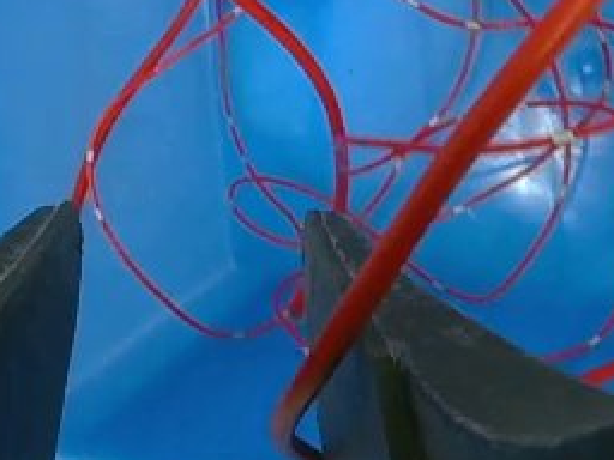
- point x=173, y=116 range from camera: 25.9 cm
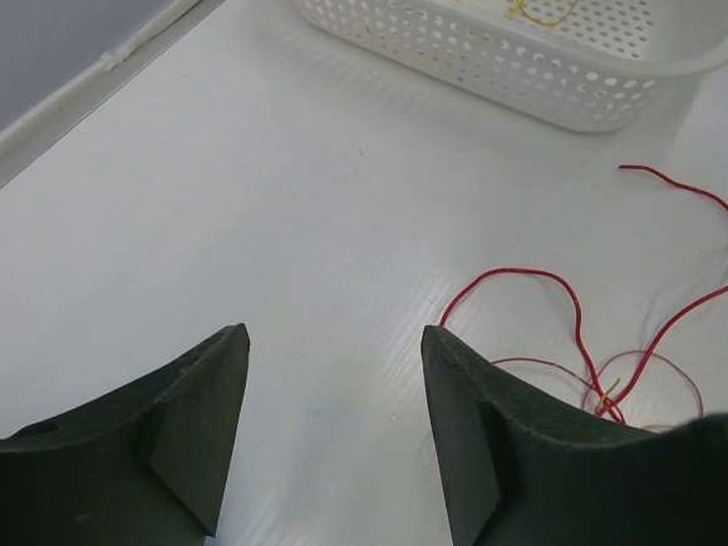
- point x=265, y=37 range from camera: 41.1 cm
